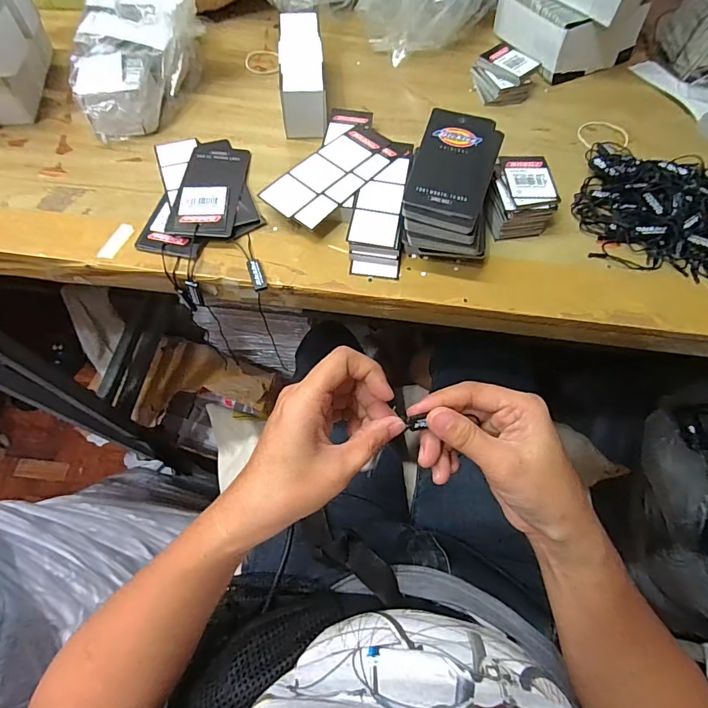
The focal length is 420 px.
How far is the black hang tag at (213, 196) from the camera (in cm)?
34.5
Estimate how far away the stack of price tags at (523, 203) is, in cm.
33.7
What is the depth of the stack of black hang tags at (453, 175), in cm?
32.6
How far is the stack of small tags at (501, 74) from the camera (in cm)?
41.6
